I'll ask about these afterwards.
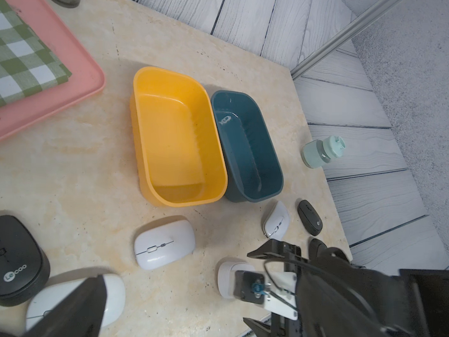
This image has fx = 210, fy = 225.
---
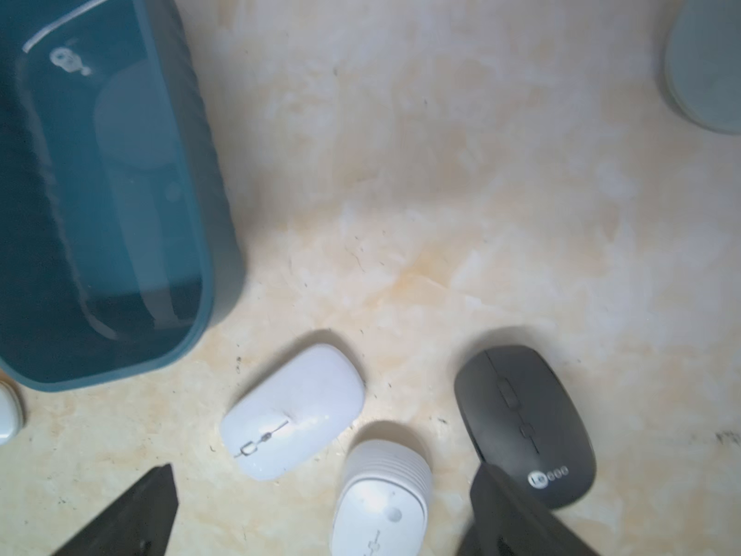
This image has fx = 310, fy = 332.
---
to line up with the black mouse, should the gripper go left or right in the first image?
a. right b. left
b. left
